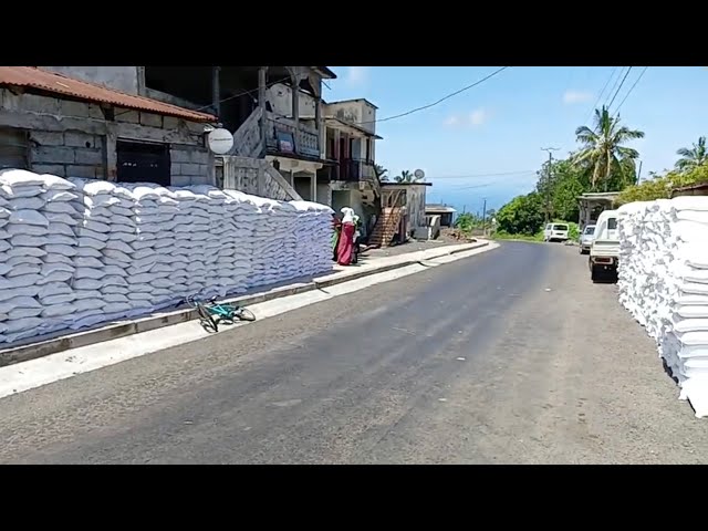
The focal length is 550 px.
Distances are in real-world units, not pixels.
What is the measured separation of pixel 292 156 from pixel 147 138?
341 inches

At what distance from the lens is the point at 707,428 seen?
4.62m

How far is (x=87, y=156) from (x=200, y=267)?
310 cm

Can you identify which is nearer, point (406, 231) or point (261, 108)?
point (261, 108)

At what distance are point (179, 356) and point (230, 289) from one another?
3923mm

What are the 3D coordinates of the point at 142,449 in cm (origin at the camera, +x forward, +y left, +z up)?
(402, 155, -135)

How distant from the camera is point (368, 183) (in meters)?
30.1

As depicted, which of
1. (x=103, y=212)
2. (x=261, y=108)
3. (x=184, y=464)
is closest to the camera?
(x=184, y=464)

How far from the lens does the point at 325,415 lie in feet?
15.7

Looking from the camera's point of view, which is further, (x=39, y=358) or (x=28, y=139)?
(x=28, y=139)

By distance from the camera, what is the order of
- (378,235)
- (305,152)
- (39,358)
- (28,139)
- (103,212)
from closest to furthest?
(39,358) < (103,212) < (28,139) < (305,152) < (378,235)

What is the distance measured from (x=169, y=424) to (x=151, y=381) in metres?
1.33

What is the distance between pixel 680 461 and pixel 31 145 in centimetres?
995

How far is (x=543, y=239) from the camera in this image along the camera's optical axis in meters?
48.5

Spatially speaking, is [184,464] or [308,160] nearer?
[184,464]

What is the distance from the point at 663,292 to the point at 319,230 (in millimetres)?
9007

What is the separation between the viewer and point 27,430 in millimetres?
4367

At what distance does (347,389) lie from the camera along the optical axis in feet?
18.0

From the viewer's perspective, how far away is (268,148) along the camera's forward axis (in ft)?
59.7

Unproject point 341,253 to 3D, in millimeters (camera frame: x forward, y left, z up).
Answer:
(17453, 405, 370)

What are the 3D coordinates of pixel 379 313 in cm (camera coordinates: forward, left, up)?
(986, -47, -87)

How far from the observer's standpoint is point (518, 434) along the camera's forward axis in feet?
14.5

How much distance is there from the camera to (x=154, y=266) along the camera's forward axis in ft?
28.1
